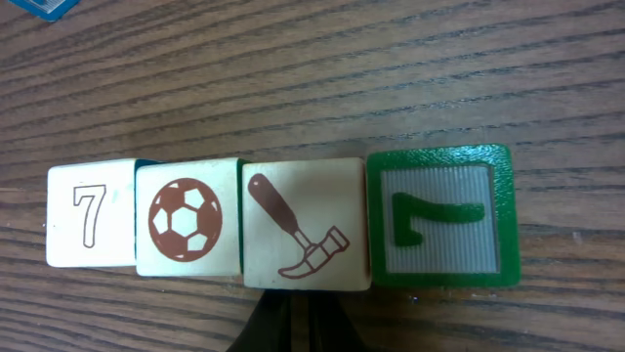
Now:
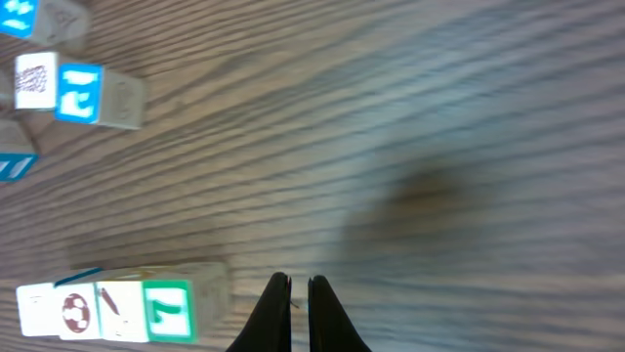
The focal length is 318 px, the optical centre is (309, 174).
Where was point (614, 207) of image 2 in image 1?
out of view
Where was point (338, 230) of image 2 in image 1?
out of view
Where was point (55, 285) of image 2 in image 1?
[135, 166]
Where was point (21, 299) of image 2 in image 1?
[53, 191]
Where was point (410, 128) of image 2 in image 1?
out of view
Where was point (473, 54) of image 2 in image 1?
out of view
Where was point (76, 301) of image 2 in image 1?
[189, 194]
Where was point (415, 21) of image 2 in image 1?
out of view
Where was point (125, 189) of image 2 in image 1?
[265, 35]
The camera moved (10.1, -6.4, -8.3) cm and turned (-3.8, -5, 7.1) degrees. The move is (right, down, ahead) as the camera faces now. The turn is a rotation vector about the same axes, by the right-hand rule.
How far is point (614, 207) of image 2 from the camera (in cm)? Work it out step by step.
In image 1: out of view, so can't triangulate
Estimated depth ≈ 11.9 cm
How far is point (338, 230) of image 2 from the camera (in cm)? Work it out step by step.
In image 1: out of view, so can't triangulate
Estimated depth ≈ 15.2 cm
